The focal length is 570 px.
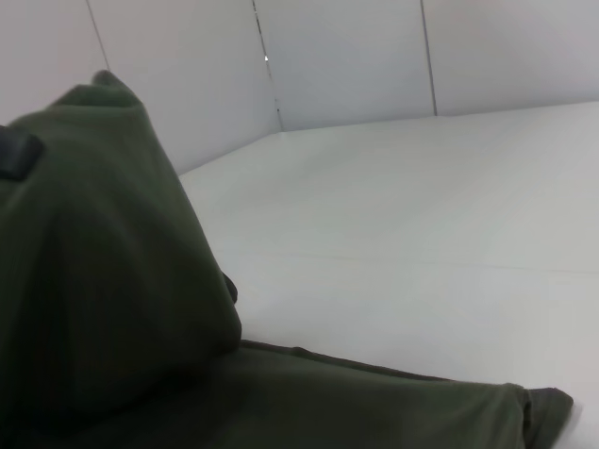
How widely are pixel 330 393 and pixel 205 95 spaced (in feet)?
2.966

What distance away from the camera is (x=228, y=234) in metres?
0.688

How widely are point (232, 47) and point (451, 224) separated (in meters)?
0.770

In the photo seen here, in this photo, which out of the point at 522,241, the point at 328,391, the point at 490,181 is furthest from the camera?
the point at 490,181

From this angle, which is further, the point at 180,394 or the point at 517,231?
the point at 517,231

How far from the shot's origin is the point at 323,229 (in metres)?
0.628

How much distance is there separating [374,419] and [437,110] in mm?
828

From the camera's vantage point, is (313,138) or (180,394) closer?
(180,394)

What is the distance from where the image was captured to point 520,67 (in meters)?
0.922

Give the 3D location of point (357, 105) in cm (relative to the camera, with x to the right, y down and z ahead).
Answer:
(11.7, -23.8, 114.1)

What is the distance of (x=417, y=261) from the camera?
19.46 inches

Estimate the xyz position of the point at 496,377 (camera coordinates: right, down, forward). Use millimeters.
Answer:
(111, 86, 322)

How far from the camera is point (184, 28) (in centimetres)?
108.3

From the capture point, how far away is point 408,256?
1.672ft

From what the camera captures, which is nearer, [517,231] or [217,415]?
[217,415]

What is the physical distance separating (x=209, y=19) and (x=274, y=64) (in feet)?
0.560

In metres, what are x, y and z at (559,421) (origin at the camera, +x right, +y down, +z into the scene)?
(0.126, 0.095, 0.277)

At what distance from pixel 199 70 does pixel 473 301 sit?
33.65 inches

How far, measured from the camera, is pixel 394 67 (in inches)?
41.61

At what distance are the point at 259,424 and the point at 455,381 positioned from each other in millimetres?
111

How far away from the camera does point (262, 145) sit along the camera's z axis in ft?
3.893

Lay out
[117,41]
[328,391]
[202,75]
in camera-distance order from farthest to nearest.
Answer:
[202,75]
[117,41]
[328,391]

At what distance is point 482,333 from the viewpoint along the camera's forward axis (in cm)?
36.7
